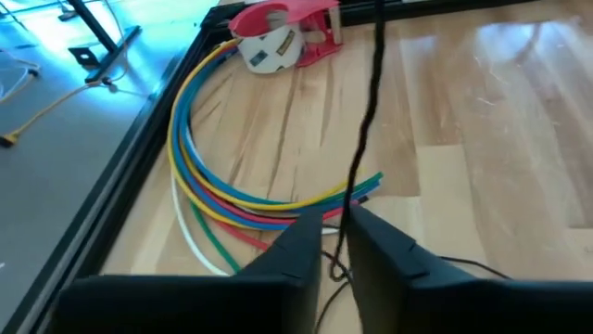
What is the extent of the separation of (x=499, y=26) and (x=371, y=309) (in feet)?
1.33

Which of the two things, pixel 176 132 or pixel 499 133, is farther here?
pixel 176 132

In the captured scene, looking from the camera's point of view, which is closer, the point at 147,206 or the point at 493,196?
the point at 493,196

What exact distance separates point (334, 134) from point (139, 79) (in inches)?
89.86

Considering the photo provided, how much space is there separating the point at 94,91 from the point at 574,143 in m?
2.65

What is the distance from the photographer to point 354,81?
34.5 centimetres

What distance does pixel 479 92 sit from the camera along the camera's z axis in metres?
0.29

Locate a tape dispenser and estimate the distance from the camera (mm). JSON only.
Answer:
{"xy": [277, 33], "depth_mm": 348}

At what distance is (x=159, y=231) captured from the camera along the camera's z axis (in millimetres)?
275

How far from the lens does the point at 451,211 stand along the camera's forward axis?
0.753ft

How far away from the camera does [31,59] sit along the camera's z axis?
2.74 meters

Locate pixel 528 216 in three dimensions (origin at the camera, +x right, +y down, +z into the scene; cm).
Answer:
(16.7, 3.4, 21.5)

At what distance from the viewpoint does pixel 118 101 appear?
2.03 m

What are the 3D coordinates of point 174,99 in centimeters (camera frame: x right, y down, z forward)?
(-15.8, -8.9, 37.8)

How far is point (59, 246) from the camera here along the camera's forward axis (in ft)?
4.47

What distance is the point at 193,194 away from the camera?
28.0 centimetres

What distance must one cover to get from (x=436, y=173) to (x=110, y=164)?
71.05 inches

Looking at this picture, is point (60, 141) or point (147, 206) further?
point (60, 141)

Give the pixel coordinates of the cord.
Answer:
(364,130)
